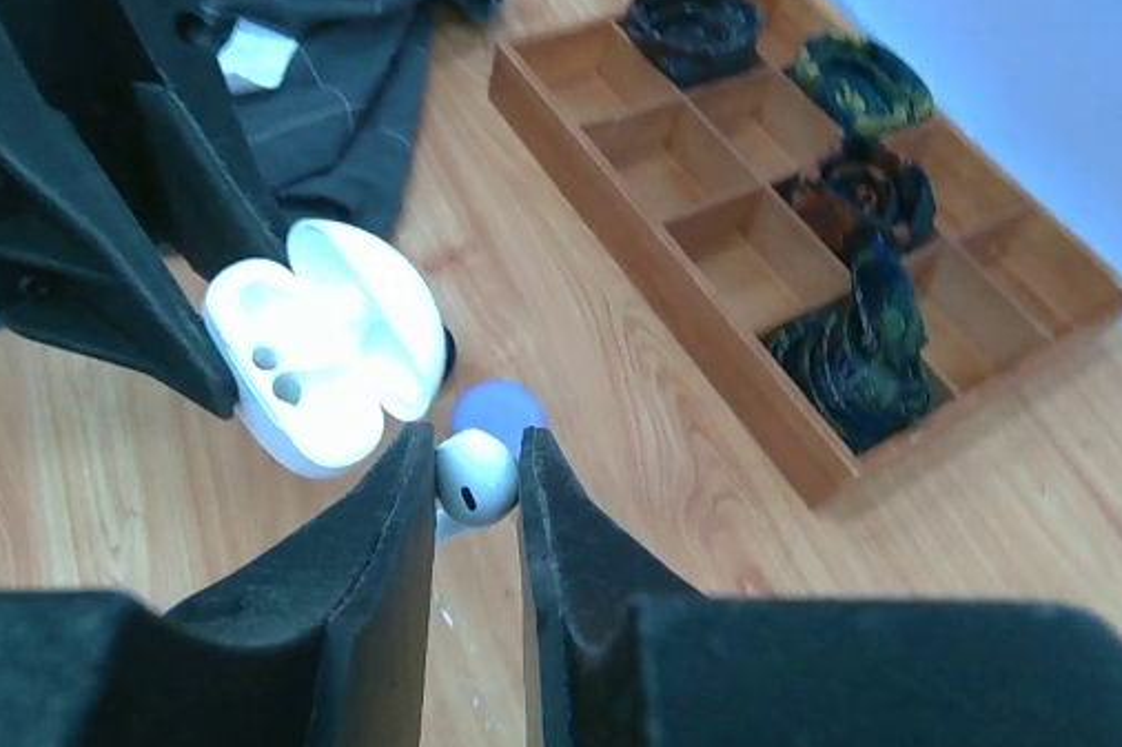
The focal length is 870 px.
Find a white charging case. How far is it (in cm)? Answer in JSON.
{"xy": [329, 342], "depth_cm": 18.3}
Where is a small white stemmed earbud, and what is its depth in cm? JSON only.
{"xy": [475, 468], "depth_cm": 14.3}
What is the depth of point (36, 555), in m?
0.380
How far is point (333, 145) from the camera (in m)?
0.517
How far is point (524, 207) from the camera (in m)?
0.546
